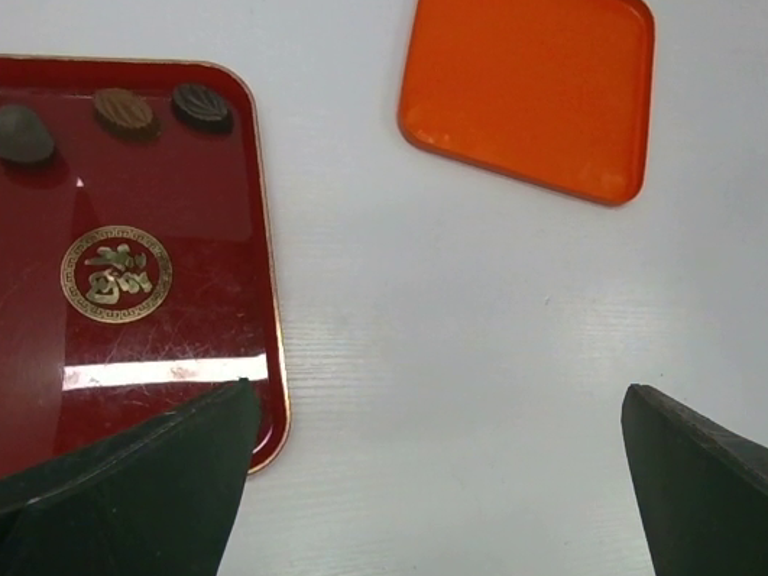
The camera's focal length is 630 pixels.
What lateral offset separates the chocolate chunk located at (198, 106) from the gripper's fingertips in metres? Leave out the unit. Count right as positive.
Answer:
-0.151
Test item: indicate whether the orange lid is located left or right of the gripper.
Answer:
right
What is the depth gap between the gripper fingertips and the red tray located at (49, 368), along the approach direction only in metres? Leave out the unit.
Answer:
0.102
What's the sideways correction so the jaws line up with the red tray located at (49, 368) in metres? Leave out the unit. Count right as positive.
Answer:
-0.210
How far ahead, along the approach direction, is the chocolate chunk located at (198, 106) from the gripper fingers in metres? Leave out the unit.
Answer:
0.244
